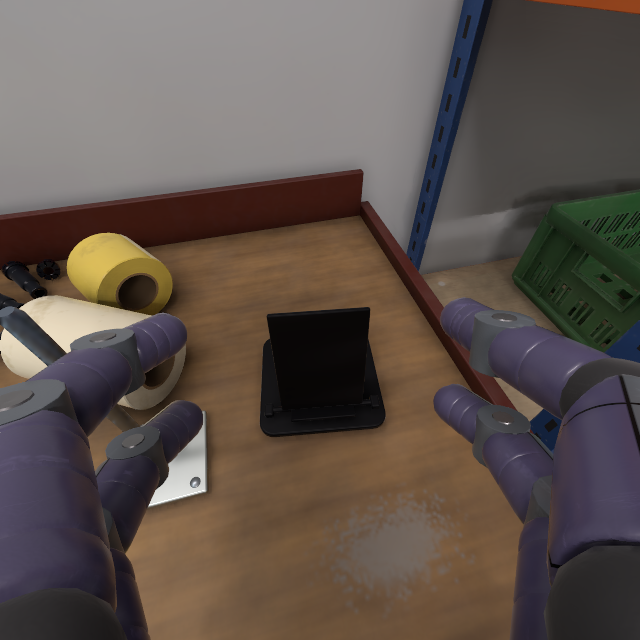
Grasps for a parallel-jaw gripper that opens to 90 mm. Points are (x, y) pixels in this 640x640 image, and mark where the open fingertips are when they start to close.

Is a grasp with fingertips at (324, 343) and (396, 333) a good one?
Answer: No

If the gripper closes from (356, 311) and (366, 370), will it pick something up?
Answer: Yes

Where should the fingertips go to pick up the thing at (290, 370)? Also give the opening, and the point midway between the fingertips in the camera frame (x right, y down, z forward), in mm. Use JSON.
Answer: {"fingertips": [[261, 345], [374, 329]], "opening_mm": 87, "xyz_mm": [-1, 13, 246]}

